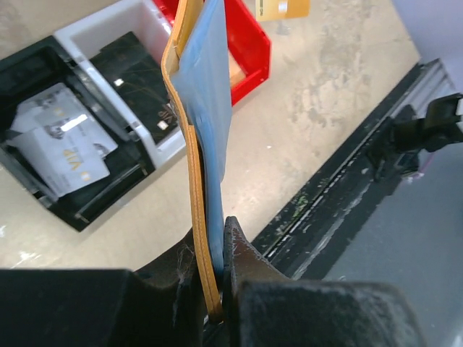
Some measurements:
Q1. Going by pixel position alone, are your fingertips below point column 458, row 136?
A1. yes

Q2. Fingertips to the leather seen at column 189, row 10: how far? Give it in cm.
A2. 9.9 cm

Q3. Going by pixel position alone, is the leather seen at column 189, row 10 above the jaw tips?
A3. yes

